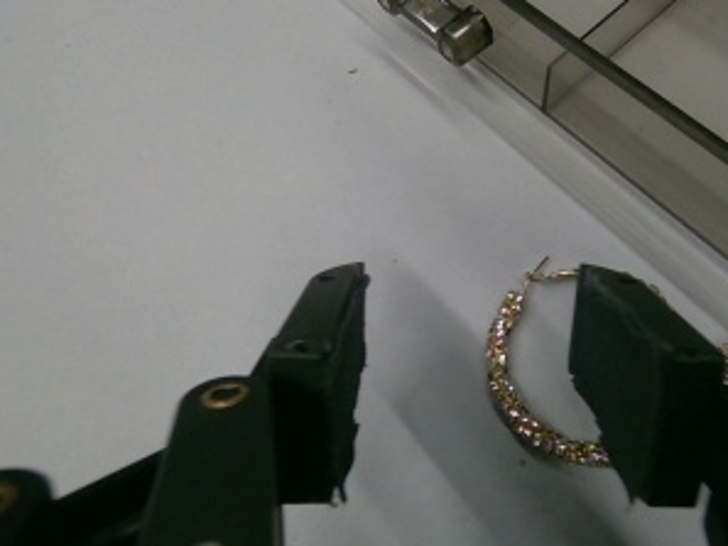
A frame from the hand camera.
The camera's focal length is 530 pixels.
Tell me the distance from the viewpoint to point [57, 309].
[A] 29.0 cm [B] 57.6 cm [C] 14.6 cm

C

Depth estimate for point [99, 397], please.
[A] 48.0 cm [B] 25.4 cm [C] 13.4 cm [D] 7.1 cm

C

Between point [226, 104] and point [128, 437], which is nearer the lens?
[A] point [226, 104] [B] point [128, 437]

B

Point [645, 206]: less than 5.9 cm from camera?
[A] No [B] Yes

A

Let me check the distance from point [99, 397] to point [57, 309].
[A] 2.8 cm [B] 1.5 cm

A

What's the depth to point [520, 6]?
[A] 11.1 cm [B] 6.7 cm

A

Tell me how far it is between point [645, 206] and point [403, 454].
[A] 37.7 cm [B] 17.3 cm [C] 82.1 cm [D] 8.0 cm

D

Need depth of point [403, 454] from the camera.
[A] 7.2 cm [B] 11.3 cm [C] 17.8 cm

B

